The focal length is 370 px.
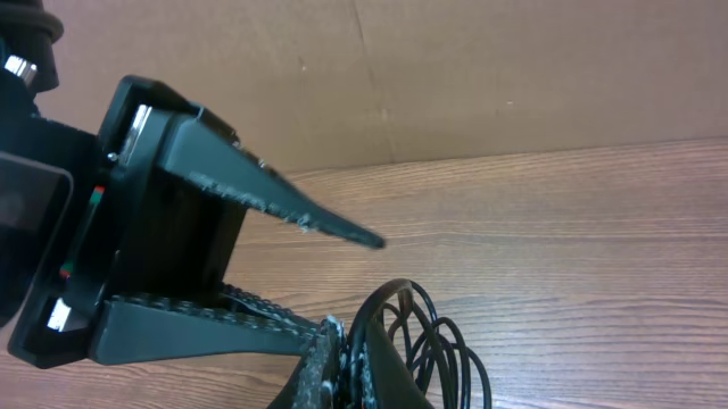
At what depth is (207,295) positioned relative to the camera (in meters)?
0.150

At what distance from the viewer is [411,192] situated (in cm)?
64.1

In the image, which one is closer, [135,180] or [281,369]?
[135,180]

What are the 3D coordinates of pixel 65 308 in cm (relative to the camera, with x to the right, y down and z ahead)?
(-9.4, 3.4, 11.7)

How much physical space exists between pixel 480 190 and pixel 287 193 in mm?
535

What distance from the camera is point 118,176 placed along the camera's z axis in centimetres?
11.9

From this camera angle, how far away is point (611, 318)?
0.448m

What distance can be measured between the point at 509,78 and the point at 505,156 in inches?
6.05

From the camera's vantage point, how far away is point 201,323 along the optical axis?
0.374 feet

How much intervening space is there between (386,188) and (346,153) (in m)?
0.101

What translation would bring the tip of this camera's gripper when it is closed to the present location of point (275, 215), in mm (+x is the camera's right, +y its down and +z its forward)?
(-28, -31, 27)

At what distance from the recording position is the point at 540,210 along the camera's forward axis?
1.824ft

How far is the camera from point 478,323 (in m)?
0.486

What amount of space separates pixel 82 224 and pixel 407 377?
0.370 feet

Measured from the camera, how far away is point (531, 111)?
22.01 inches

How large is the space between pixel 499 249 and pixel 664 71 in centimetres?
31.7

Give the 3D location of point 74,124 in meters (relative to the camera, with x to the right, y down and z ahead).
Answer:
(-0.566, -0.155, 0.724)

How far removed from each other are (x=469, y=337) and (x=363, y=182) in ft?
1.074

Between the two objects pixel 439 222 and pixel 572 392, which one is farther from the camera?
pixel 439 222

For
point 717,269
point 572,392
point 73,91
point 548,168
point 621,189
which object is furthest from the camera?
point 73,91

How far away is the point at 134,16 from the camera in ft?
1.691

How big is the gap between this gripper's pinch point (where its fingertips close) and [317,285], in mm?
503

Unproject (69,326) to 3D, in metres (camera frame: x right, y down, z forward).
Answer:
(-0.094, 0.040, 0.118)

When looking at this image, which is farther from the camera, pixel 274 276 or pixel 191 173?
pixel 274 276

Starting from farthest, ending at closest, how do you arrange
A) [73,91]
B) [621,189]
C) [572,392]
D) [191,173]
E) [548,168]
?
[73,91]
[548,168]
[621,189]
[572,392]
[191,173]

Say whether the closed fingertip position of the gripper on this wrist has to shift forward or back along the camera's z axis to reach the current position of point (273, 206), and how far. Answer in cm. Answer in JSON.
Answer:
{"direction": "forward", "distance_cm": 2.3}

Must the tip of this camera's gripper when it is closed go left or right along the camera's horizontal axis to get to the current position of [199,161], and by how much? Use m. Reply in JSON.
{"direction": "left", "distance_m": 0.051}
